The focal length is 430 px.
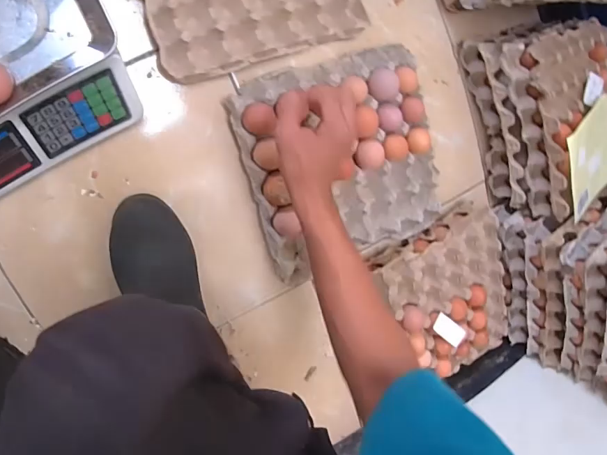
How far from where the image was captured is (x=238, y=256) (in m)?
0.618

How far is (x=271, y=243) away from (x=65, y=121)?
324 mm

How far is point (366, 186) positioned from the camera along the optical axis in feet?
2.206

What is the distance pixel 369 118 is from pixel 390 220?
0.181 metres

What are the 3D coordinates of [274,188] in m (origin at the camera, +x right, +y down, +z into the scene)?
(-0.037, -0.051, 0.564)

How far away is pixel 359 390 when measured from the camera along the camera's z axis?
1.367 feet

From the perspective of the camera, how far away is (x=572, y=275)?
2.042 ft

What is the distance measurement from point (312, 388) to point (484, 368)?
0.406m

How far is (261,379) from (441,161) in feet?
1.615

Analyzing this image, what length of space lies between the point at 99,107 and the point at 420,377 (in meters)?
0.444

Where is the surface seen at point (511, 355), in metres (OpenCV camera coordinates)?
(0.476, 0.265, 0.845)

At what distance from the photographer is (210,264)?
0.601 m

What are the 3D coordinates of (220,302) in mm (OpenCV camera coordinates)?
(-124, 112, 627)

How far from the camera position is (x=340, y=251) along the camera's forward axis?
0.446 m

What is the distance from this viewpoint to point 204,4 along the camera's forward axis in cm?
49.2

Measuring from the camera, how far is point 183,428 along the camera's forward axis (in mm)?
159

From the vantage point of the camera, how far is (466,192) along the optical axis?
30.12 inches
